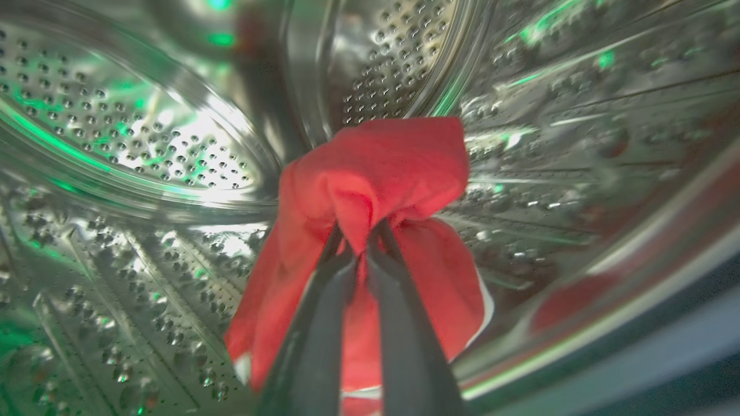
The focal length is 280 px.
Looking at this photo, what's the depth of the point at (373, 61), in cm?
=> That's 33.5 cm.
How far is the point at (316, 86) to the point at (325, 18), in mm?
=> They're about 72 mm apart.
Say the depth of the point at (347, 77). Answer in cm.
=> About 34.0 cm.
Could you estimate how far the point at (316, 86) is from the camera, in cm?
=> It's 33.7 cm away.
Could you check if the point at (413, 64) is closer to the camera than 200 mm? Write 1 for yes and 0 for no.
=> 0
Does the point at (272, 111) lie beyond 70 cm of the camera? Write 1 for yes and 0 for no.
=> 0
